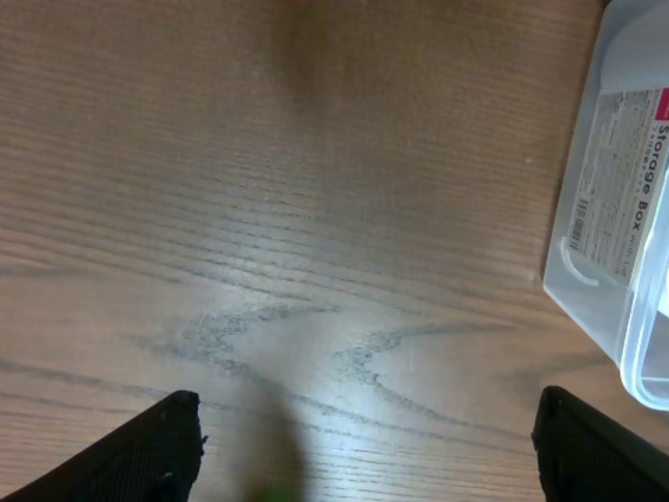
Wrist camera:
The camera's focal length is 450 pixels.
- Which way, up or down in the wrist camera picture, should the jaws move so they point straight at the container located at column 666, row 39?
- Go up.
- Relative to my gripper, is the container located at column 666, row 39 on the left or the right?
- For the container located at column 666, row 39, it's right.
- From the camera, how far is the container located at column 666, row 39?
- 17.8 cm, roughly.
